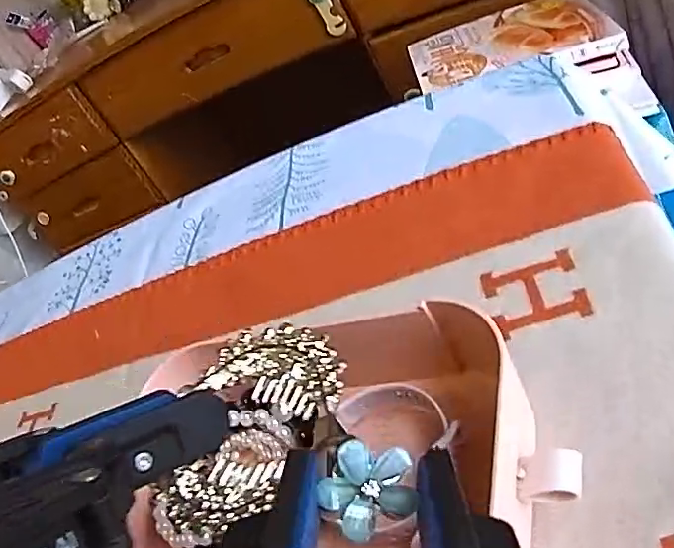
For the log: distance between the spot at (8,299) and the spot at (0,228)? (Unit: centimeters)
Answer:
82.9 cm
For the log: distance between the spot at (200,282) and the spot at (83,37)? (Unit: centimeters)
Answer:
107.4 cm
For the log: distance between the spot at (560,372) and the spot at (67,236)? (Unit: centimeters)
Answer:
124.5 cm
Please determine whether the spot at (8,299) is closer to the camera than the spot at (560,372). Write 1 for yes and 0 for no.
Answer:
0
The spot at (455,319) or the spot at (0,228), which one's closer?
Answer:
the spot at (455,319)
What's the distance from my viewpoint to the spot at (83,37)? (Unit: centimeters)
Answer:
120.4 cm
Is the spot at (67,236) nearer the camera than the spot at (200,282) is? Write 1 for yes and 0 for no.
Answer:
0
